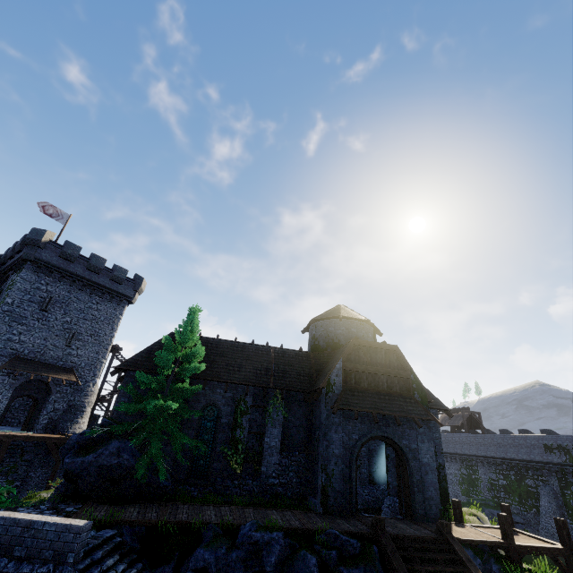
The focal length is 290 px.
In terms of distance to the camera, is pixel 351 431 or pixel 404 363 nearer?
pixel 351 431

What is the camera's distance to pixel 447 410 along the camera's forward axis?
19.8 metres

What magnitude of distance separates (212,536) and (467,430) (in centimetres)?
4891

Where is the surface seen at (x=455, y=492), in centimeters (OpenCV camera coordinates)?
(2452, 2998, 4162)

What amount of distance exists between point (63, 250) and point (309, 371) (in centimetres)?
2671

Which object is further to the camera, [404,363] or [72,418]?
[72,418]

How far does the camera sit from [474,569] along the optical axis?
10609mm

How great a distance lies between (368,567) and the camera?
981cm

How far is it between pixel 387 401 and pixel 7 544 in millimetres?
15840

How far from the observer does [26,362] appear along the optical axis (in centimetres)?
2500

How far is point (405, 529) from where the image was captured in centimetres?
1273

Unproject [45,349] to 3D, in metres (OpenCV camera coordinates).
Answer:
(-22.21, 5.81, 26.38)

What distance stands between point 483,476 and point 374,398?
3498cm

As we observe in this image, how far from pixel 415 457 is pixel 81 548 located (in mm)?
15184

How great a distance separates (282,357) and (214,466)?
25.6ft

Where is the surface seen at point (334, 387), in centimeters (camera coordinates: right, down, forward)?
(277, 583, 1658)

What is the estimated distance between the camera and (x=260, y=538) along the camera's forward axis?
31.9 ft

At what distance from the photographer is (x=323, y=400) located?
16469 millimetres

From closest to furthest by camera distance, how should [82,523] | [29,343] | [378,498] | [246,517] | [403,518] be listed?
[82,523]
[246,517]
[403,518]
[378,498]
[29,343]

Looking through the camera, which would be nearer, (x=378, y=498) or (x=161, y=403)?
(x=161, y=403)

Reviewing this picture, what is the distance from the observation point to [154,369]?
17641mm

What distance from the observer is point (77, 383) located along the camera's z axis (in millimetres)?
27906

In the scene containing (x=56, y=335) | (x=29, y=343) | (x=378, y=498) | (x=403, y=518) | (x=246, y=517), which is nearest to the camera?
(x=246, y=517)
